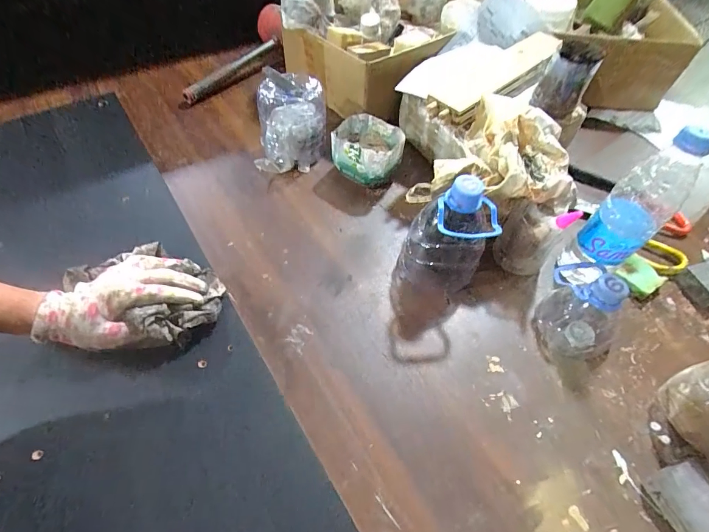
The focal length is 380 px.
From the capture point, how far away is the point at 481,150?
0.482 m

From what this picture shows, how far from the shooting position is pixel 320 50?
566 millimetres

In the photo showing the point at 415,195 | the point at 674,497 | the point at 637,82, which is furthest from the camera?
the point at 637,82

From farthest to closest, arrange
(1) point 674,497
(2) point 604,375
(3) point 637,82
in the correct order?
(3) point 637,82 > (2) point 604,375 > (1) point 674,497

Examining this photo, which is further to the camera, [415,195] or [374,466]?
[415,195]

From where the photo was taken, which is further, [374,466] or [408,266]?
[408,266]

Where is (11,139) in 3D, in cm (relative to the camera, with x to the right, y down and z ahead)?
(-54.9, -20.2, 60.2)

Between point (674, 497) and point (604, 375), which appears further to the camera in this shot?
point (604, 375)

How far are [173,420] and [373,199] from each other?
37.6cm

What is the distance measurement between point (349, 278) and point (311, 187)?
0.571ft

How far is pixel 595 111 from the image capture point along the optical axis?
66.6 cm

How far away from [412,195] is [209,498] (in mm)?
441

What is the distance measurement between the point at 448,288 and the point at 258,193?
0.309 meters

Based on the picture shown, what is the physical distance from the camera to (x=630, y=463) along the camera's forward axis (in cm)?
36.3

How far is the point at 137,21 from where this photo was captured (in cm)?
62.7

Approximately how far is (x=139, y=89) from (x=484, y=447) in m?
0.780

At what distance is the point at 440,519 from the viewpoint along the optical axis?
1.111 feet

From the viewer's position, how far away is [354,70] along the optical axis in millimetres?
557

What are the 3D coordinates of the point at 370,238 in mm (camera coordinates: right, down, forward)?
(23, -38, 519)

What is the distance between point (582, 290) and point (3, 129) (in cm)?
86.8

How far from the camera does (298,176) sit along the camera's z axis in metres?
0.578

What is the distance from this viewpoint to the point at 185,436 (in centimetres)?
36.3

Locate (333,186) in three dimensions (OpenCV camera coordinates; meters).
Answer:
(-0.032, -0.120, 0.565)
